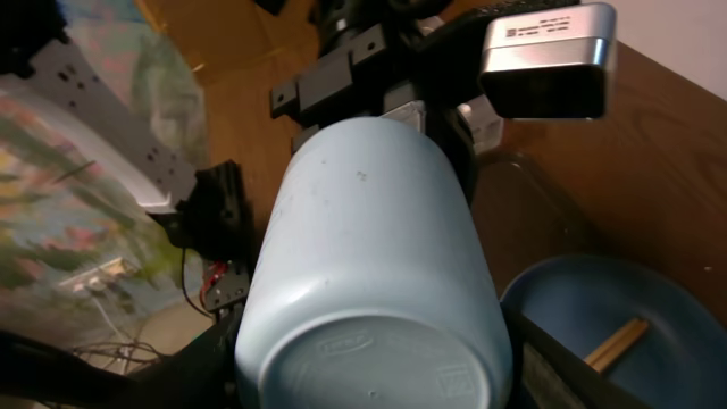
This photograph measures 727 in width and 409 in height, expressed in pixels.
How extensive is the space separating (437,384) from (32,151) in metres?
1.257

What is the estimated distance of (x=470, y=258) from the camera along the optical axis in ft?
0.262

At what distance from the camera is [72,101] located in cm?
33.2

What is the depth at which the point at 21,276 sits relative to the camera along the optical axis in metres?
1.246

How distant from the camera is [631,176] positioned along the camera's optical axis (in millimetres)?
496

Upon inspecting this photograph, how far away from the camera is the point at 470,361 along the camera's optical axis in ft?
0.221

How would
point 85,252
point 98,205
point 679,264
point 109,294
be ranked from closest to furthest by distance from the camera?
point 679,264, point 98,205, point 85,252, point 109,294

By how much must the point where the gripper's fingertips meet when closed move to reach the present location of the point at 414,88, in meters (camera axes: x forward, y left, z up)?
(0.062, -0.023, 0.084)

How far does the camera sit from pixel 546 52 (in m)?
0.134

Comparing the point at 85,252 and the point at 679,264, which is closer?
the point at 679,264

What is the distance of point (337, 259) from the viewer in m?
0.069

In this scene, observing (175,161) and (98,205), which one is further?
(98,205)

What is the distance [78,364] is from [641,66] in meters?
0.820

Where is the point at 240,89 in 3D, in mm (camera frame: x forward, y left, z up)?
(887, 289, 274)

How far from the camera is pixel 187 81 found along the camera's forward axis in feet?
3.057

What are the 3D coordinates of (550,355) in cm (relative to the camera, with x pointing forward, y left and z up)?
(6.6, -3.5, -2.8)

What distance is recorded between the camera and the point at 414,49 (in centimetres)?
18.2

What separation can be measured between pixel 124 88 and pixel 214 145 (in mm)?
335

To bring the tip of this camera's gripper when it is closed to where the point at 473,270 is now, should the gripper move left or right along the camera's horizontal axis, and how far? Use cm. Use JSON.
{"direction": "right", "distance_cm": 2.4}

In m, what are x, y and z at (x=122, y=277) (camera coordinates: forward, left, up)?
(1.398, 0.911, -0.287)

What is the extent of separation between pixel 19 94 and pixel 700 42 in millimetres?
822

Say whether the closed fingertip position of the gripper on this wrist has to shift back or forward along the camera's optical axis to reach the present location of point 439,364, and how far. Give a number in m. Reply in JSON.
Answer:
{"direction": "back", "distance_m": 0.027}

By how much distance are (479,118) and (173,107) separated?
0.814m

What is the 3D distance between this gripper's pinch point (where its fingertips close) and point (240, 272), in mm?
483

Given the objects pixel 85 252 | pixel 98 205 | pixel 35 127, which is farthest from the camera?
pixel 85 252

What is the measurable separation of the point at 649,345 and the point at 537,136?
32.3 cm

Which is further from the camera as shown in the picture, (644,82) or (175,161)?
(644,82)
